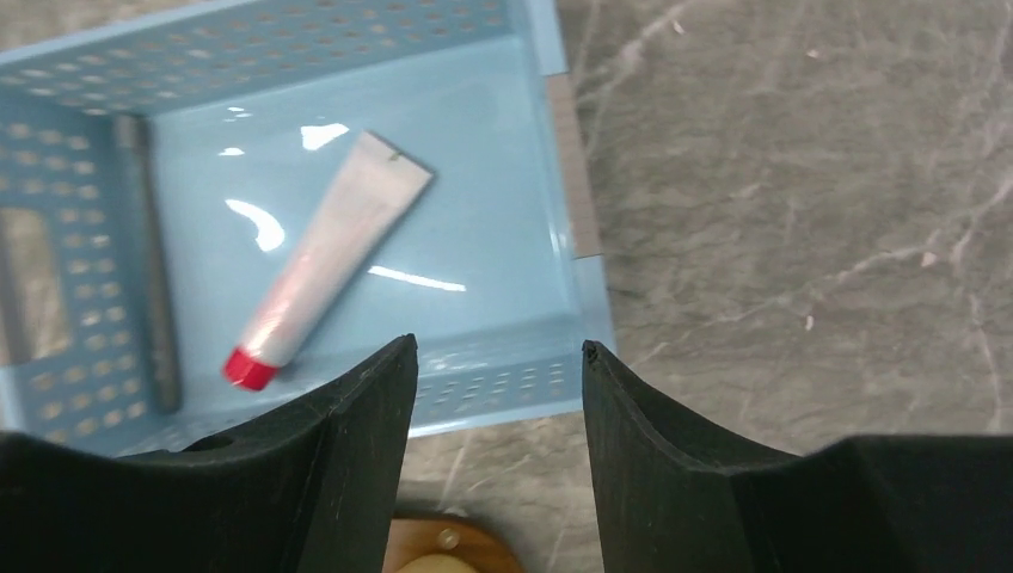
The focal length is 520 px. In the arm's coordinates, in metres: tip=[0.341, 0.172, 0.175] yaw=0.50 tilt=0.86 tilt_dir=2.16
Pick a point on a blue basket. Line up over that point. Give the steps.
Blue basket: at (73, 73)
Where the gripper would land: (537, 310)
Offset right in the image ≈ -0.229 m
Offset up in the image ≈ 0.124 m
Image right, in the arm's axes = (cos(yaw), sin(yaw)) = (cos(0.50), sin(0.50)) = (0.878, 0.479)
Image up, in the arm's axes = (-sin(yaw), cos(yaw)) = (-0.479, 0.878)
Move = offset right × image right + offset up × image up = -0.229 × (0.878, 0.479) + 0.124 × (-0.479, 0.878) = (-0.260, -0.001) m
Goal = tip + move = (0.341, 0.172) + (-0.260, -0.001) = (0.081, 0.171) m
Length of the move = √((-0.260)² + (-0.001)²) = 0.260 m
Lined up before the move (within 0.02 m)? 0.260 ≥ 0.02, so no
